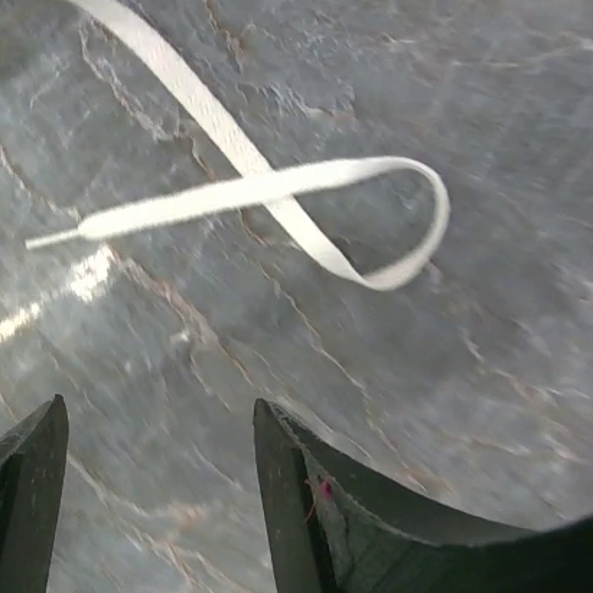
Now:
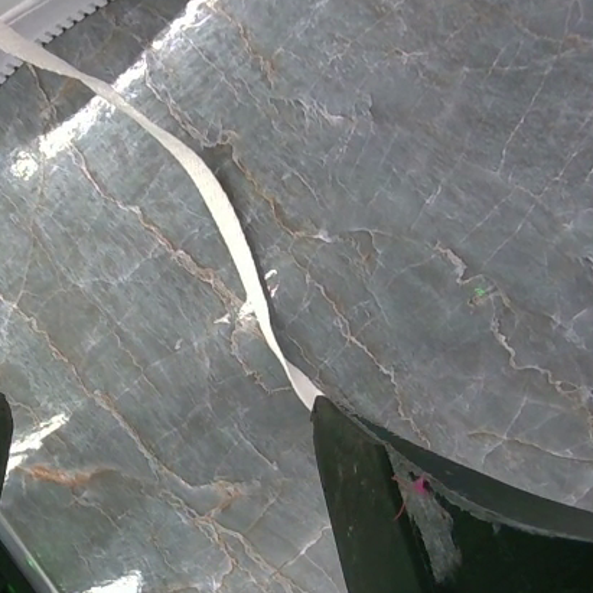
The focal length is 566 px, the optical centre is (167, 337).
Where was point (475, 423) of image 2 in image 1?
[442, 429]
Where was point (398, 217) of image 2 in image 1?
[377, 223]
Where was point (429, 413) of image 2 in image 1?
[398, 422]
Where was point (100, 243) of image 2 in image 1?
[28, 252]
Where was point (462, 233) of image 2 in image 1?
[441, 240]
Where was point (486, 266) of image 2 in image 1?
[462, 274]
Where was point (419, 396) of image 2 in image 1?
[389, 406]
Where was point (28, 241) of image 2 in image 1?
out of view
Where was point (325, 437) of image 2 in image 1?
on the gripper
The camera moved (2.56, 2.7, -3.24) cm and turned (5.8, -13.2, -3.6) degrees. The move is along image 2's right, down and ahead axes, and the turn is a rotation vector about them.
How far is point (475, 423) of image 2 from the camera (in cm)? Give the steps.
In image 1: (442, 429)
Lens distortion: small
Corrected for the turn = (442, 429) rotated by (-5.8, 13.2, 3.6) degrees = (628, 534)
Parallax in x = 628 - 475 = 153 px
Pixels from centre = 628 - 167 = 461 px
Depth = (focal length * move right - pixels from centre * move ahead) / parallax = (566 * 2.56 - 461 * (-3.24)) / 153 = (1448.96 - (-1493.64)) / 153 = 2942.6 / 153 = 19.2 cm
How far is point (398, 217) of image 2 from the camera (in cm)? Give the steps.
In image 1: (377, 223)
Lens distortion: small
Corrected for the turn = (377, 223) rotated by (-5.8, 13.2, 3.6) degrees = (544, 291)
Parallax in x = 544 - 398 = 146 px
Pixels from centre = 544 - 167 = 377 px
Depth = (focal length * move right - pixels from centre * move ahead) / parallax = (566 * 2.56 - 377 * (-3.24)) / 146 = (1448.96 - (-1221.48)) / 146 = 2670.44 / 146 = 18.3 cm
